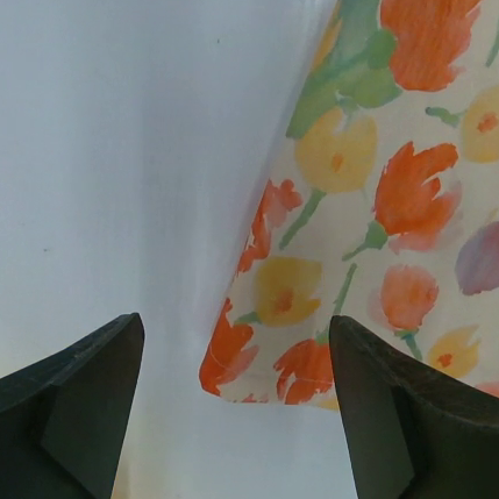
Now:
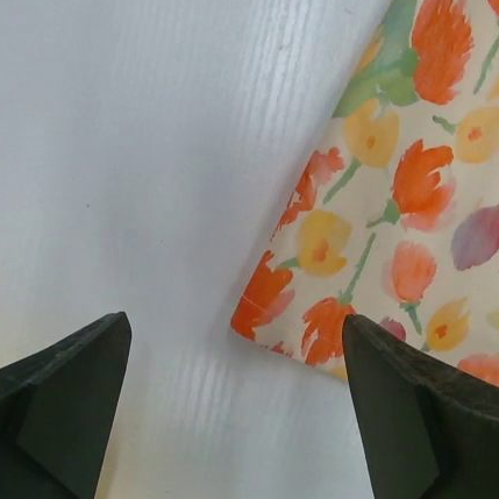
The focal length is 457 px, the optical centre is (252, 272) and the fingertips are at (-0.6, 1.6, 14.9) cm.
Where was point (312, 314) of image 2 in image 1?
[285, 361]
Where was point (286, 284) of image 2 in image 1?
[247, 341]
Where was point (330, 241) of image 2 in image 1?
[295, 287]
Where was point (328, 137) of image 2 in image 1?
[280, 166]
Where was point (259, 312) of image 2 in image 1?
[222, 370]
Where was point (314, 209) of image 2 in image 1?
[270, 257]
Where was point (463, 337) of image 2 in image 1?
[472, 366]
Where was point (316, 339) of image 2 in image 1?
[295, 381]
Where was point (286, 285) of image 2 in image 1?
[247, 342]
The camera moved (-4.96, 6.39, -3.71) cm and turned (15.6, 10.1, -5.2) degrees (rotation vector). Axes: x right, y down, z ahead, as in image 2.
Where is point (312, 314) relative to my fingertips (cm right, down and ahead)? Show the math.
Same point in image 1: (285, 361)
Lens distortion: small
With the camera's turn undone = (285, 361) rotated by (-15.6, -10.1, 5.2) degrees = (188, 501)
Shift in y = 501 - 314 = 187 px
Pixels from centre = 501 - 272 = 229 px
Depth = (focal length * move down - pixels from centre * move ahead) / shift = (457 * 6.39 - 229 * (-3.71)) / 187 = (2920.23 - (-849.59)) / 187 = 3769.82 / 187 = 20.2 cm
Right of the camera = (x - centre x) * depth / focal length = (312 - 252) * 20.2 / 457 = 2.7 cm
Down from the camera = (y - centre y) * depth / focal length = (314 - 272) * 20.2 / 457 = 1.9 cm
From the fingertips = (right, down, depth) - fingertips = (2.7, 1.9, 20.2) - (-0.6, 1.6, 14.9) = (3.3, 0.3, 5.3) cm
Would the fingertips close on that exact spot? no
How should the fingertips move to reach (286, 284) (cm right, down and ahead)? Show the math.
Same point in image 1: (247, 341)
Lens distortion: small
With the camera's turn undone = (247, 341) rotated by (-15.6, -10.1, 5.2) degrees = (148, 476)
Shift in y = 476 - 284 = 192 px
Pixels from centre = 476 - 272 = 204 px
Depth = (focal length * move down - pixels from centre * move ahead) / shift = (457 * 6.39 - 204 * (-3.71)) / 192 = (2920.23 - (-756.84)) / 192 = 3677.07 / 192 = 19.2 cm
Right of the camera = (x - centre x) * depth / focal length = (286 - 252) * 19.2 / 457 = 1.4 cm
Down from the camera = (y - centre y) * depth / focal length = (284 - 272) * 19.2 / 457 = 0.5 cm
From the fingertips = (right, down, depth) - fingertips = (1.4, 0.5, 19.2) - (-0.6, 1.6, 14.9) = (2.0, -1.1, 4.3) cm
Would the fingertips close on that exact spot? no
